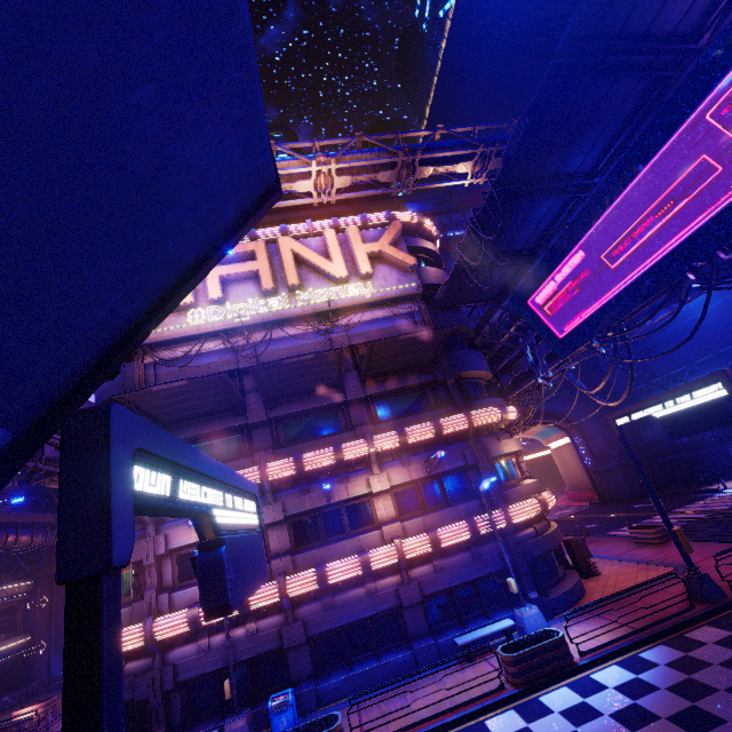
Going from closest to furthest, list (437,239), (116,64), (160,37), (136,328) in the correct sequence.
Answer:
(116,64)
(160,37)
(136,328)
(437,239)

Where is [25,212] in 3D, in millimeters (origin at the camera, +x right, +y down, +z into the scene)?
(-2435, -1101, 2619)

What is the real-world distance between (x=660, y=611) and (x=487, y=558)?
6.22 m

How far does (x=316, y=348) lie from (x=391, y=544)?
10366mm

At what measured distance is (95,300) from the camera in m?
3.49

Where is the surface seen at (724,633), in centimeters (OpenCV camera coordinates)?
(1130, 842, 1154)

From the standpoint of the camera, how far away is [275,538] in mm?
16484

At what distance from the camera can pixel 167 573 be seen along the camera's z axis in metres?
15.6

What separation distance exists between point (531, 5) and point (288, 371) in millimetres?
76798

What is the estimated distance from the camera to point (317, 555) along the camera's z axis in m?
16.0

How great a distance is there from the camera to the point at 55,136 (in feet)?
8.38

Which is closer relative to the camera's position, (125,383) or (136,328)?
(136,328)

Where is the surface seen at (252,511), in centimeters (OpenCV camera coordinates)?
(-196, 252, 632)

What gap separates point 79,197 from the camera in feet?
9.50

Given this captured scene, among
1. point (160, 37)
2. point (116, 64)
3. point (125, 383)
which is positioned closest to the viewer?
point (116, 64)

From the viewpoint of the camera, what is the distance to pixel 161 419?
16.9 meters

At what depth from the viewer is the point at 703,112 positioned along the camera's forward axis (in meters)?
10.5

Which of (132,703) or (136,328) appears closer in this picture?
(136,328)

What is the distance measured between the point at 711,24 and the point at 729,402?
34.7 ft

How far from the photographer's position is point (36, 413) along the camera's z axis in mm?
3521

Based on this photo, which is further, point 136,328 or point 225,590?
point 136,328

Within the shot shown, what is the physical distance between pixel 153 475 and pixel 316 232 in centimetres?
2164

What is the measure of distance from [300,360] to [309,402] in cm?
401
